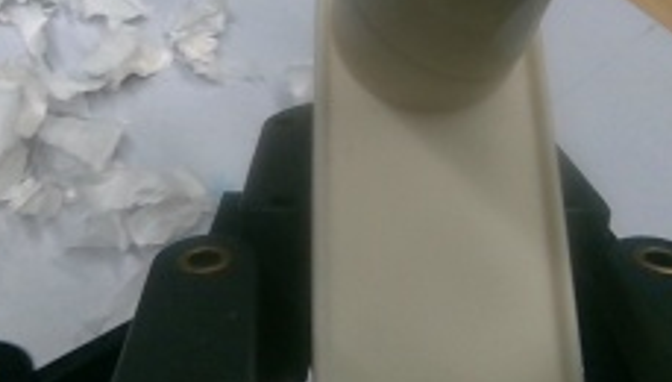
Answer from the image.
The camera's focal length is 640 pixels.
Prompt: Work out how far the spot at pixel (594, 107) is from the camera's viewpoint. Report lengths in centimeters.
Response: Maybe 29.9 centimeters.

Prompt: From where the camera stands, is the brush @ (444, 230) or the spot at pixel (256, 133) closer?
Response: Going with the brush @ (444, 230).

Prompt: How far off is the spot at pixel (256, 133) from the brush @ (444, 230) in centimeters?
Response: That's roughly 18.0 centimeters.

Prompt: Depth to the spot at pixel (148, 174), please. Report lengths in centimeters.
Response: Roughly 22.9 centimeters from the viewpoint.

